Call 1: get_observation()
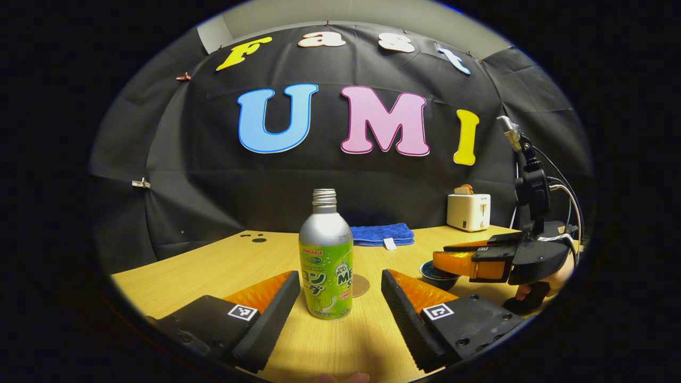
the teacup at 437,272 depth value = 8.3 in
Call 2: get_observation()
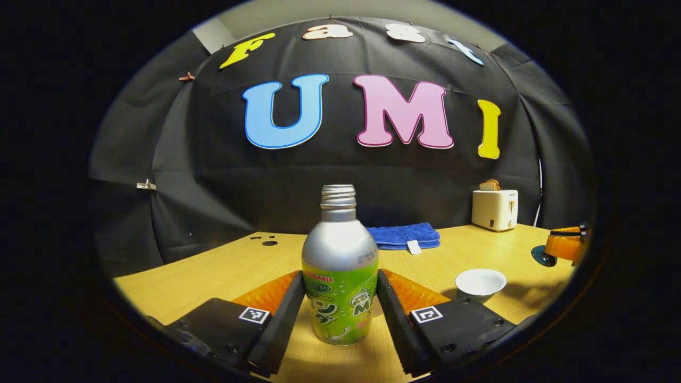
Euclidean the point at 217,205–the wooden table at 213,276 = 16.0 in
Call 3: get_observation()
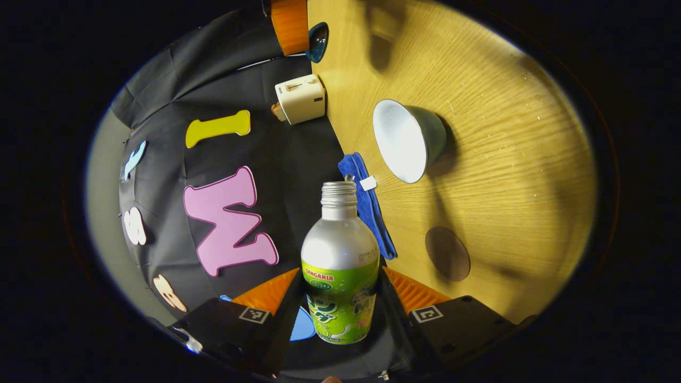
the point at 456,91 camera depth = 3.4 in
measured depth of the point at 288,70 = 20.9 in
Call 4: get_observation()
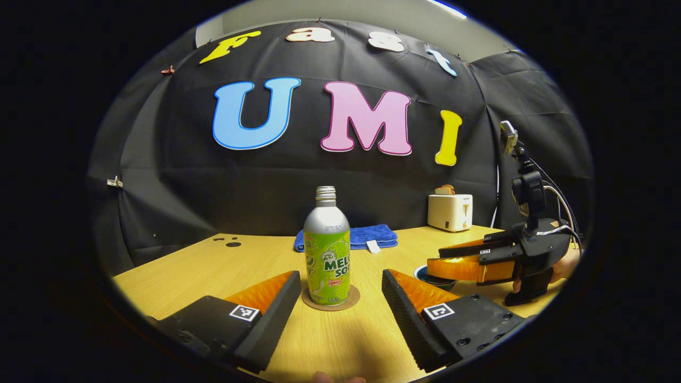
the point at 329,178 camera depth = 22.4 in
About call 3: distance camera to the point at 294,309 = 3.5 in
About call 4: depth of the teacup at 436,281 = 7.5 in
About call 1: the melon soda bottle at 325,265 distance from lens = 6.2 in
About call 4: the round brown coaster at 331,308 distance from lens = 7.9 in
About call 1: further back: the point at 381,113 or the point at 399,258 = the point at 381,113
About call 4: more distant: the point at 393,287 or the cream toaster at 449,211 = the cream toaster at 449,211
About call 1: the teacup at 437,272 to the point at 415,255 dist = 8.1 in
